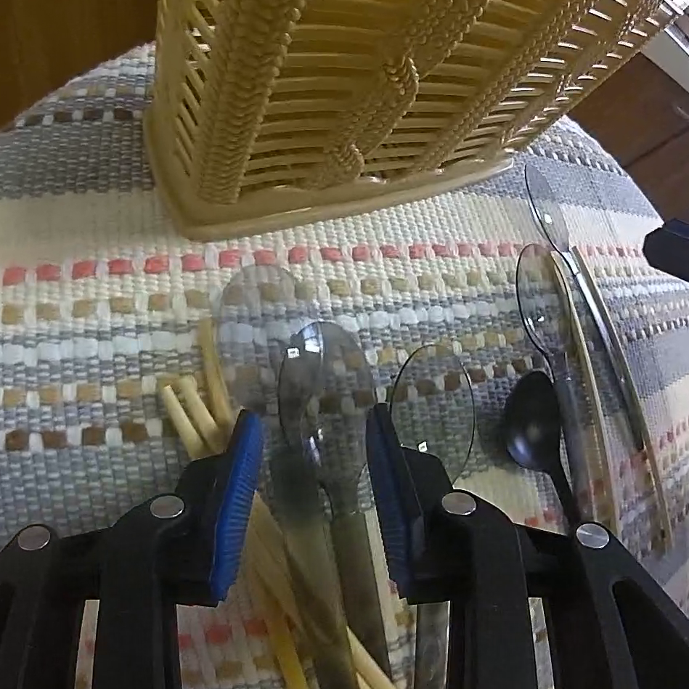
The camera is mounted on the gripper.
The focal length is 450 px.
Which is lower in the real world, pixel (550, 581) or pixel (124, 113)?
pixel (124, 113)
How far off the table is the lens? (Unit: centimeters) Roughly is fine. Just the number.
14
